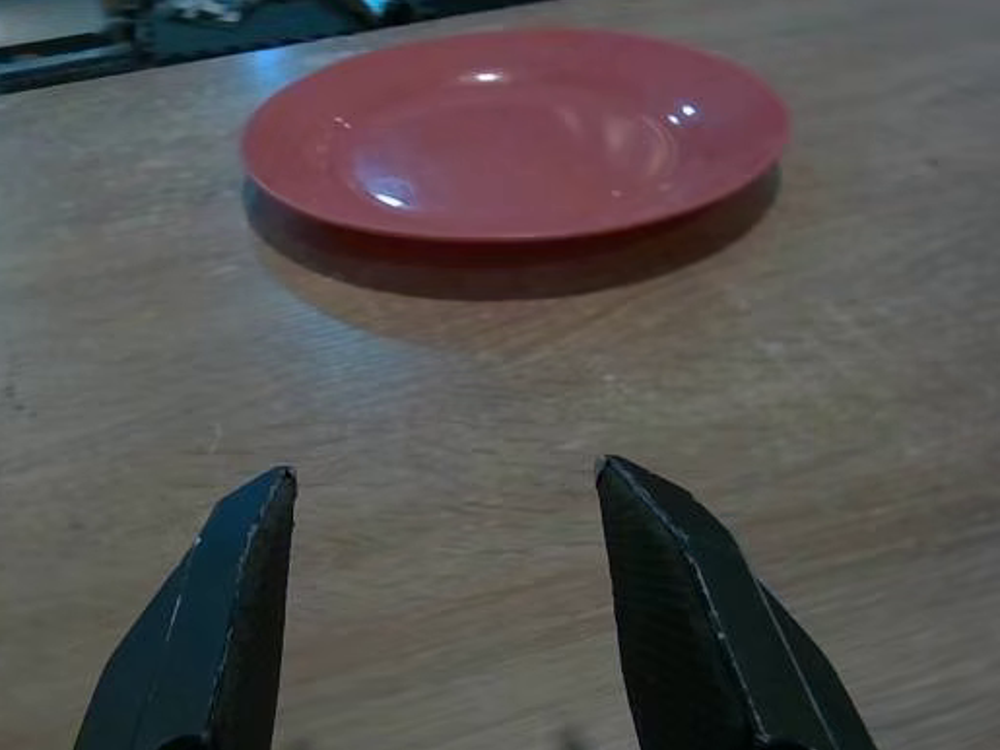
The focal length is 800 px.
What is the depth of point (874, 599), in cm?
15.5
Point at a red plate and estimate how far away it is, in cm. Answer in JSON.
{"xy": [544, 135], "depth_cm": 34.5}
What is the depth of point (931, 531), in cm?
16.6
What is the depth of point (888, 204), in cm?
27.3
